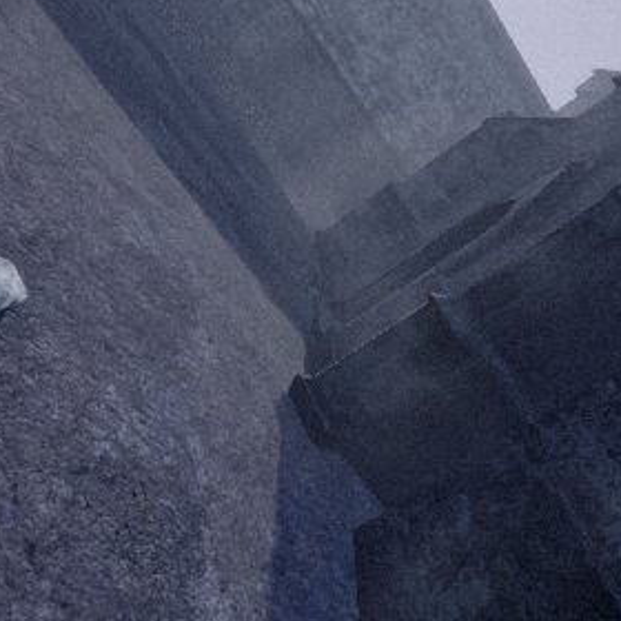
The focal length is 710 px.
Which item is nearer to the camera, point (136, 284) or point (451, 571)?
point (451, 571)

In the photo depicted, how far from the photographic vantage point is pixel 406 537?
7823mm

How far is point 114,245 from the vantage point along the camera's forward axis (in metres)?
7.62

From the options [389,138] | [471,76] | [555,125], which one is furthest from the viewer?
[471,76]

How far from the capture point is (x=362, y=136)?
75.8 ft

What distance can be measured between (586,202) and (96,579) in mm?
9235

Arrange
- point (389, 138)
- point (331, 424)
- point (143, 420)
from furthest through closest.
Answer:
point (389, 138)
point (331, 424)
point (143, 420)

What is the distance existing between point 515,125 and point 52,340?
12508 millimetres

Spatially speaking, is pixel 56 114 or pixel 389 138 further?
pixel 389 138

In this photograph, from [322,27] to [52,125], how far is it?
15977mm

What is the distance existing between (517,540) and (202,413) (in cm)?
329

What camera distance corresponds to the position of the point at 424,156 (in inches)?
940

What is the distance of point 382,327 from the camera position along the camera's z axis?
11329 millimetres

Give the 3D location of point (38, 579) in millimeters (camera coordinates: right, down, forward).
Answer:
(-1527, 1525, 4071)

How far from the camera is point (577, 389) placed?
9991 mm

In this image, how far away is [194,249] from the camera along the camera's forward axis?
32.0ft

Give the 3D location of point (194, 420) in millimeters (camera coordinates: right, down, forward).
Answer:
(-1096, 1049, 6810)

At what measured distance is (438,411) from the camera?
9.81m

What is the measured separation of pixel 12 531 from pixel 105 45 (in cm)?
986

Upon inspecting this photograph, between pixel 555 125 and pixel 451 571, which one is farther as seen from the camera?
pixel 555 125

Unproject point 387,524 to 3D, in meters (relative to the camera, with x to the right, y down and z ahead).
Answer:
(0.91, 2.52, 8.27)

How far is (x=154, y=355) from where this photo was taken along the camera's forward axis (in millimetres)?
6896

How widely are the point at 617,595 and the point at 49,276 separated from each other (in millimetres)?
5345
